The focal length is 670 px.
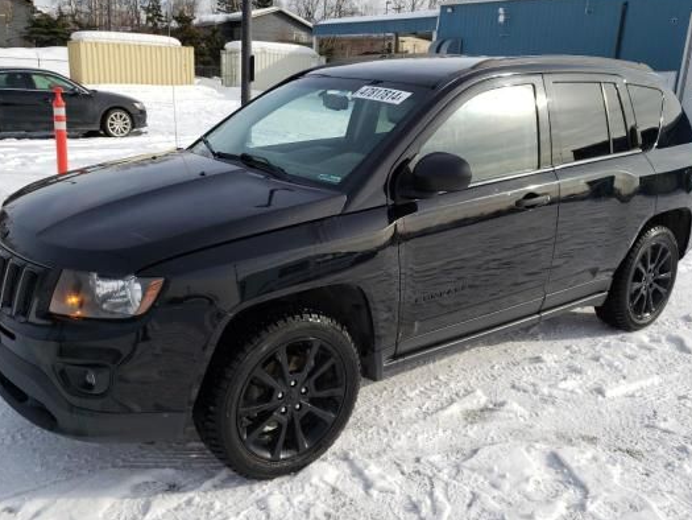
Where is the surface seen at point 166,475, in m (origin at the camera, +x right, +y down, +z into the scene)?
(-0.77, 0.93, 2.91)

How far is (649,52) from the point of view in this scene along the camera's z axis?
789 inches

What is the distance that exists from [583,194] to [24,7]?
59.7 meters

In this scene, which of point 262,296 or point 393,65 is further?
point 393,65

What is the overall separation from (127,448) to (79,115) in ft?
36.1

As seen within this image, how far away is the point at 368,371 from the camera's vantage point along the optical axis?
3.19m

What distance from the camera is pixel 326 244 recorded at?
9.27ft

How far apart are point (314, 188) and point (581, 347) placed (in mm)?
2264

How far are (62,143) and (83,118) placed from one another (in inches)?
259

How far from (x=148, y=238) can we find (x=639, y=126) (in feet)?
10.8

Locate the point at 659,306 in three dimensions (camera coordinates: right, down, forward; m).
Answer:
(2.20, 0.33, 4.69)

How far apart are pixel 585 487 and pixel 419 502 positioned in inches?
29.2

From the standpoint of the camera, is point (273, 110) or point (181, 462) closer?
point (181, 462)

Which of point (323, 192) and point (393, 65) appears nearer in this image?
point (323, 192)

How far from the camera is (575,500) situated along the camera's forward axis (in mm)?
2800

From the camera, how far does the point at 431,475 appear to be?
2948 mm

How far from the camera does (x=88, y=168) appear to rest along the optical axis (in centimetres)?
379

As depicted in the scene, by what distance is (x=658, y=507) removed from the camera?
277cm

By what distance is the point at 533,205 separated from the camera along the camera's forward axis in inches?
140

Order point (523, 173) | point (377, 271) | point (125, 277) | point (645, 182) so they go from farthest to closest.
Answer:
1. point (645, 182)
2. point (523, 173)
3. point (377, 271)
4. point (125, 277)

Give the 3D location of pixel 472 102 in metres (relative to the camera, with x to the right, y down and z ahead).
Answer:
(0.64, -0.80, 3.41)

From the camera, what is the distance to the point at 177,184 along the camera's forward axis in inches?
126

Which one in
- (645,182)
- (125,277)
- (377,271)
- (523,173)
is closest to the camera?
(125,277)
